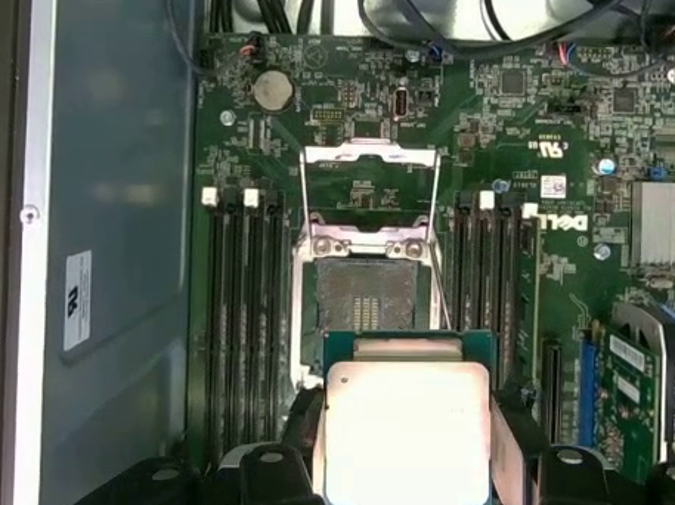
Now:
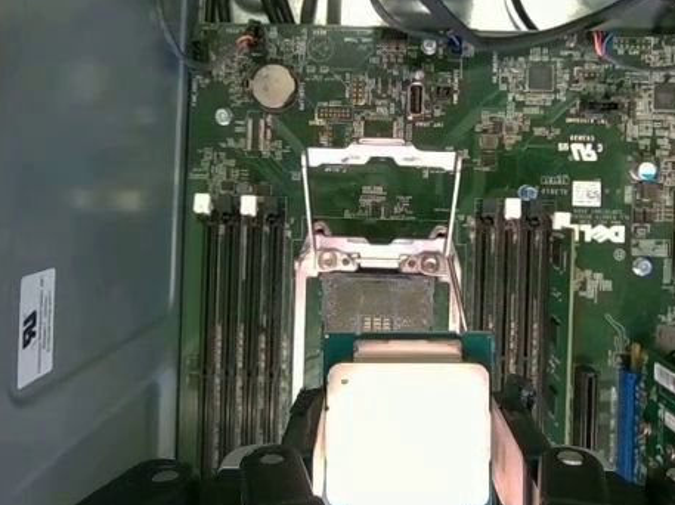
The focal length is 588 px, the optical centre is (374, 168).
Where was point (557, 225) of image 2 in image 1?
[526, 214]
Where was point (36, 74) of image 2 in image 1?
[79, 86]
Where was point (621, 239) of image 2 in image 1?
[583, 227]
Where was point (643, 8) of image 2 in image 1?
[604, 20]
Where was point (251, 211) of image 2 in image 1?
[254, 203]
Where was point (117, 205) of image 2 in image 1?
[134, 198]
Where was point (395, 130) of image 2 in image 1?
[382, 130]
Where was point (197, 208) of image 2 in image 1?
[205, 201]
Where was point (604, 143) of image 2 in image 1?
[569, 142]
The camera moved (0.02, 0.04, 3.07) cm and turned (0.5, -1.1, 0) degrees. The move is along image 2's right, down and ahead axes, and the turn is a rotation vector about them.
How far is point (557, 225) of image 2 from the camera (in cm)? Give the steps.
In image 1: (526, 214)
Lens distortion: small
With the camera's turn undone = (526, 214) rotated by (-0.5, 1.1, 0) degrees = (538, 219)
Shift in x = 538 - 557 = -19 px
Pixels from centre = 538 - 374 = 164 px
Depth = (focal length * move right - pixels from centre * move ahead) / shift = (588 * 0.02 - 164 * 3.07) / (-19) = (11.76 - 503.48) / (-19) = -491.72 / (-19) = 25.9 cm
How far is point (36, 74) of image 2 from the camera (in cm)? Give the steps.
In image 1: (79, 86)
Lens distortion: small
With the camera's turn undone = (79, 86) rotated by (-0.5, 1.1, 0) degrees = (93, 92)
Shift in x = 93 - 36 = 57 px
Pixels from centre = 93 - 374 = -281 px
Depth = (focal length * move right - pixels from centre * move ahead) / shift = (588 * 0.02 - (-281) * 3.07) / 57 = (11.76 - (-862.67)) / 57 = 874.43 / 57 = 15.3 cm
